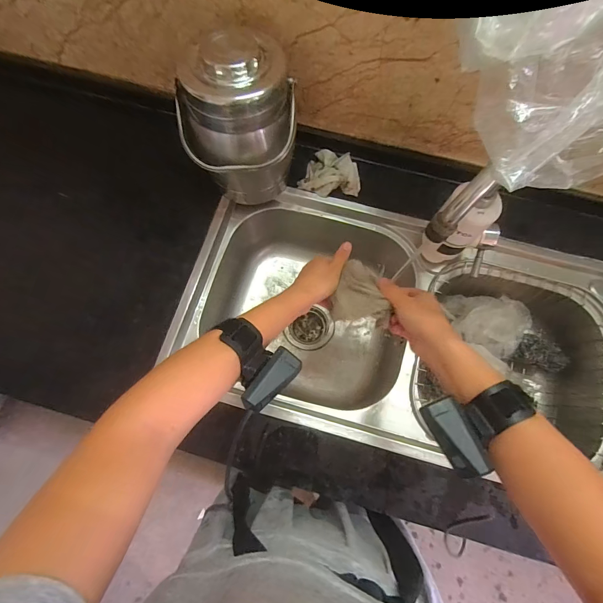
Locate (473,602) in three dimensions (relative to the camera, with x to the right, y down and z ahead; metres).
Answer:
(0.550, 0.963, 1.109)

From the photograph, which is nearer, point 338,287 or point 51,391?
point 338,287

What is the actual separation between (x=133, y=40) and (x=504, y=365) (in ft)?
2.806

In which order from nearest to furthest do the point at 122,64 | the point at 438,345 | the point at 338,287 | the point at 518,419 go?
the point at 518,419 → the point at 438,345 → the point at 338,287 → the point at 122,64

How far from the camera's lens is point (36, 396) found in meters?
1.287

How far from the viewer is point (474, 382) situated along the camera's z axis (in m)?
0.336

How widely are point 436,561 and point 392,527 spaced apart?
0.910 m

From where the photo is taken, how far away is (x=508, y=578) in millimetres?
1149

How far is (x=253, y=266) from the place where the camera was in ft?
2.412

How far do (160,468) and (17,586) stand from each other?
0.114 meters

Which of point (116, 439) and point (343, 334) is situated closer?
point (116, 439)

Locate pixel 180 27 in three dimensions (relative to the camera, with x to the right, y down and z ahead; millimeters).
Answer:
(-185, -419, 531)

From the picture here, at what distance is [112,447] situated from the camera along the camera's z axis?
9.87 inches

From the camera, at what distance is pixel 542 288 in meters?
0.626

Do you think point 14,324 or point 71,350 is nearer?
point 14,324

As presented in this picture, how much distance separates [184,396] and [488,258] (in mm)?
581

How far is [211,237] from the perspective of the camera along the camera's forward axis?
2.012ft

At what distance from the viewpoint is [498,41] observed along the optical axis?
15.7cm

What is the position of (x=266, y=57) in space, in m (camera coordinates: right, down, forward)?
(-0.045, -0.318, 0.453)

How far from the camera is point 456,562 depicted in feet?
3.714

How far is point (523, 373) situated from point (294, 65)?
2.270 ft

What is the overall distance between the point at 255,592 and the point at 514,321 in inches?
23.84

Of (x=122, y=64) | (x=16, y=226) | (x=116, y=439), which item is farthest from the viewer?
(x=16, y=226)
